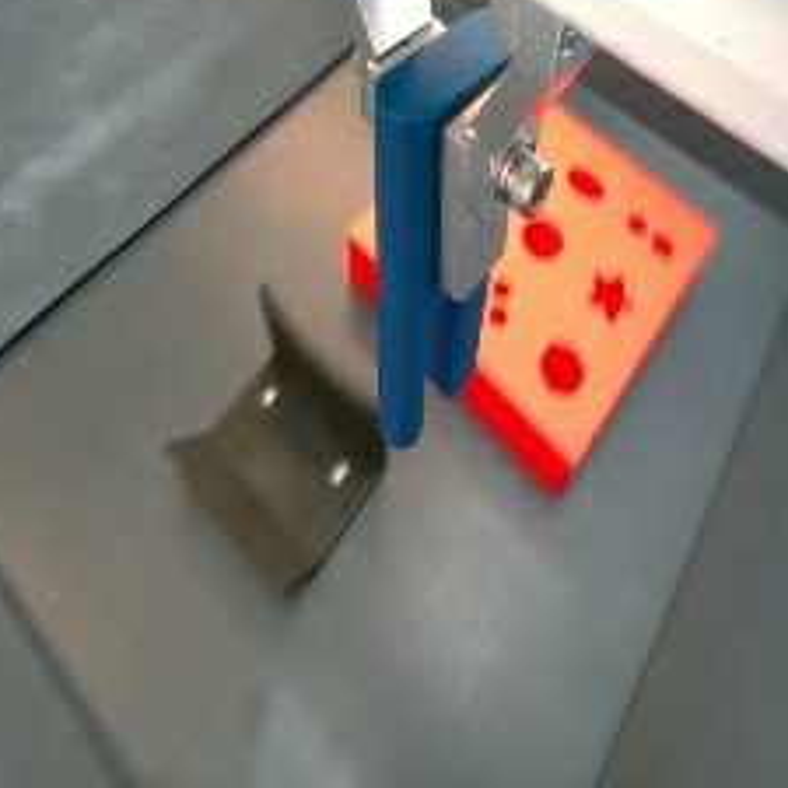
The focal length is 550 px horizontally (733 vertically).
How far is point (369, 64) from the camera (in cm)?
13.2
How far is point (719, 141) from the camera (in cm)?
56.1
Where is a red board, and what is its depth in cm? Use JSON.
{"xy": [579, 295], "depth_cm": 43.9}
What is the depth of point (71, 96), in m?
0.469
